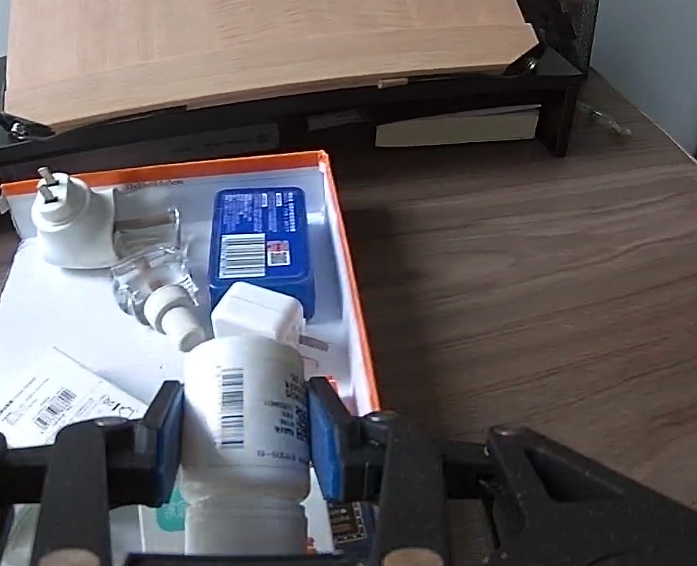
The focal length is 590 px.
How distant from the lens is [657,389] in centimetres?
30.3

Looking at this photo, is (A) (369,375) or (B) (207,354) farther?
(A) (369,375)

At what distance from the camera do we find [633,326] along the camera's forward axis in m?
0.34

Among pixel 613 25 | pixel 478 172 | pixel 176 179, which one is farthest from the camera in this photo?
pixel 613 25

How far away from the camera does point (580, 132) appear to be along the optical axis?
48.9 centimetres

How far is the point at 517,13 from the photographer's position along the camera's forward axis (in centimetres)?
40.6

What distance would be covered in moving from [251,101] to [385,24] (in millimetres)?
114

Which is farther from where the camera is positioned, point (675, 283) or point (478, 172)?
point (478, 172)

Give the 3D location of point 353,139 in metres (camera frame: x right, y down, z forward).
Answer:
(0.006, -0.116, 0.471)

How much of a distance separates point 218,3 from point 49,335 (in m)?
0.25

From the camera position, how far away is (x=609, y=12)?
1.998 ft

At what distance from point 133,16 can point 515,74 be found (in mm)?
273

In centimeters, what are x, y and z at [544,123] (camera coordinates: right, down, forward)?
(16.6, -12.8, 45.8)

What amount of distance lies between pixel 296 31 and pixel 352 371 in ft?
0.77

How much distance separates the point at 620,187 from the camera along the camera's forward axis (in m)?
0.43

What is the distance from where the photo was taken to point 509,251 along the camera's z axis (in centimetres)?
38.2

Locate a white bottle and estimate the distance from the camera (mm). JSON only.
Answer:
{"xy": [244, 409], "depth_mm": 120}

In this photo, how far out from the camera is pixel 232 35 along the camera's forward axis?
0.37m
